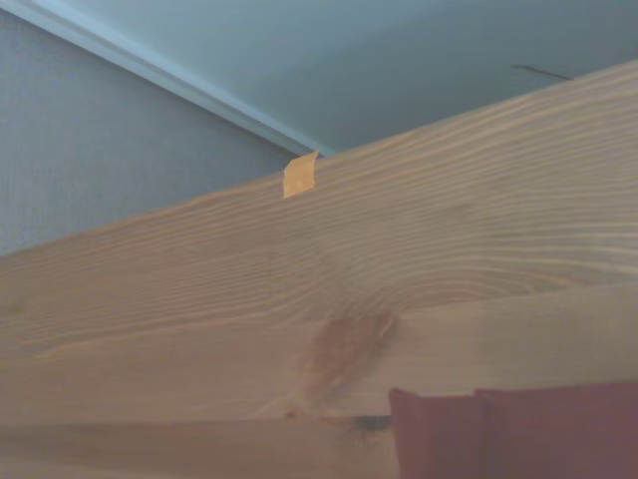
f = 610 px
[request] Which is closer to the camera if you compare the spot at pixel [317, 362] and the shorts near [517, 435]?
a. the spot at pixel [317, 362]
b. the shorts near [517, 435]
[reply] b
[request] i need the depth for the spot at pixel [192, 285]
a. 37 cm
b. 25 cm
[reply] a
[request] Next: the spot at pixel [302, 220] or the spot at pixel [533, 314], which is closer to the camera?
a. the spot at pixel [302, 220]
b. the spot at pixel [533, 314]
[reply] b
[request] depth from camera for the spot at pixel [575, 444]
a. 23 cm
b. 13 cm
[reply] a
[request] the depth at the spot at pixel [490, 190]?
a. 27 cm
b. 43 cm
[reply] a
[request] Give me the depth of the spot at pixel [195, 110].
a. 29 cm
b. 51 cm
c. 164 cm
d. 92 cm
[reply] d
